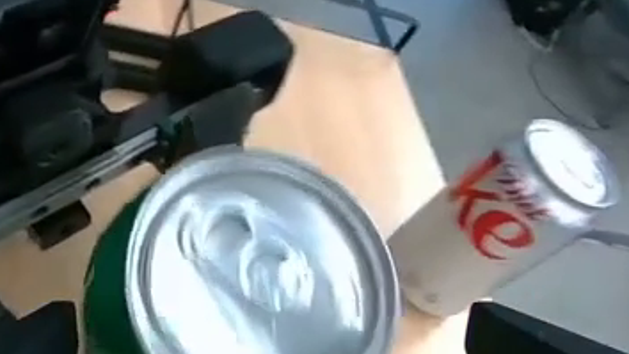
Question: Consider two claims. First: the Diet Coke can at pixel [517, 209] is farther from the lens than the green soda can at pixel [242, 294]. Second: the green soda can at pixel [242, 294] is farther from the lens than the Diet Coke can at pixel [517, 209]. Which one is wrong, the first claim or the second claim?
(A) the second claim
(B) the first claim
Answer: (A) the second claim

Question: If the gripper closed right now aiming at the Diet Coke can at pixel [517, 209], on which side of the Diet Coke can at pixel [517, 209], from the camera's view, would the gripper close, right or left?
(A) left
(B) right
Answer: (A) left

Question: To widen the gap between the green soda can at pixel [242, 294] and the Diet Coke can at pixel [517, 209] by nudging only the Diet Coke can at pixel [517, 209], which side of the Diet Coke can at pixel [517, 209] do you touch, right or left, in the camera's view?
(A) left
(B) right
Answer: (A) left

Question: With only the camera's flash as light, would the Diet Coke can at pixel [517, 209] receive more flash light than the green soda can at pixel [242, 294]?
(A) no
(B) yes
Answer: (A) no

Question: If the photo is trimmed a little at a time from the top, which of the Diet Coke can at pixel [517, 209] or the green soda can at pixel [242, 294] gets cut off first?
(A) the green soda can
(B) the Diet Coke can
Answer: (B) the Diet Coke can

